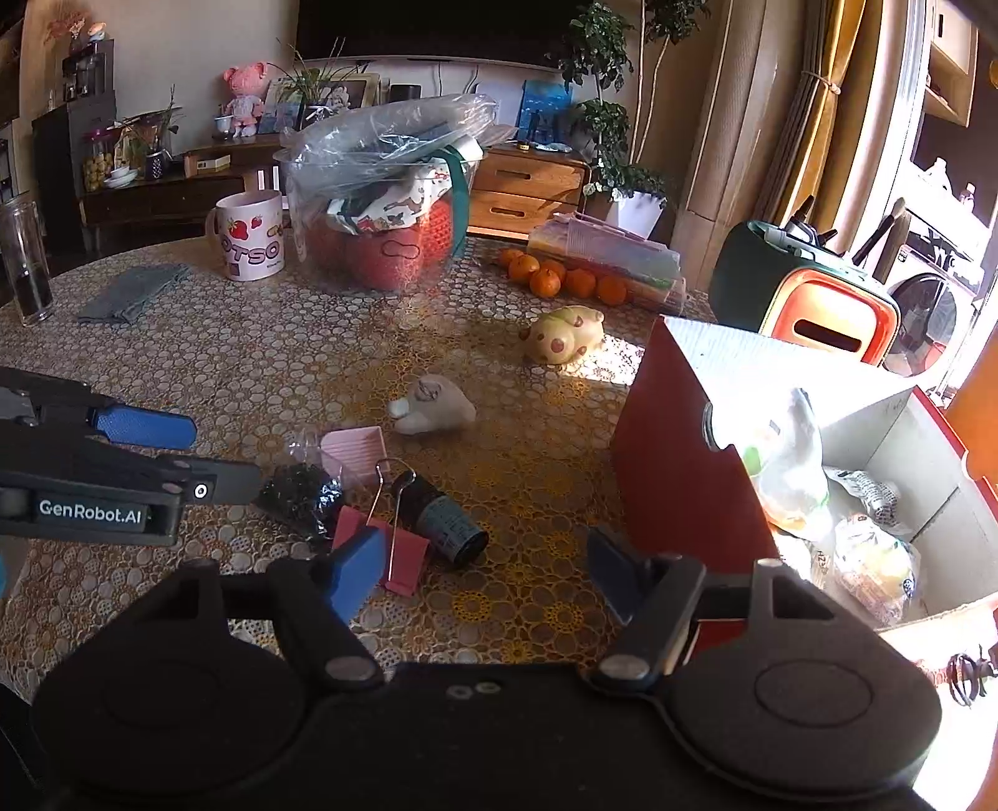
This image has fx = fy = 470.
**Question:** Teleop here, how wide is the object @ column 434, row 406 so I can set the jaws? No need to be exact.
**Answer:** around 54 mm

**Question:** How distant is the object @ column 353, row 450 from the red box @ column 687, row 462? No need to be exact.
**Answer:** around 200 mm

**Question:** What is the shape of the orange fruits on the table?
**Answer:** The orange fruits are round.

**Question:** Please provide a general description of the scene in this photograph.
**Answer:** A table with a lace-patterned covering holds a mug, a clear container of items, several orange fruits, small toys, a large binder clip and an open box. Black gripper hardware with blue tips appears in the foreground and at the left. Behind the table is a sunlit room with wooden furniture, plants and a yellow curtain.

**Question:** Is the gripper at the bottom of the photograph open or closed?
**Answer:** The gripper at the bottom is open.

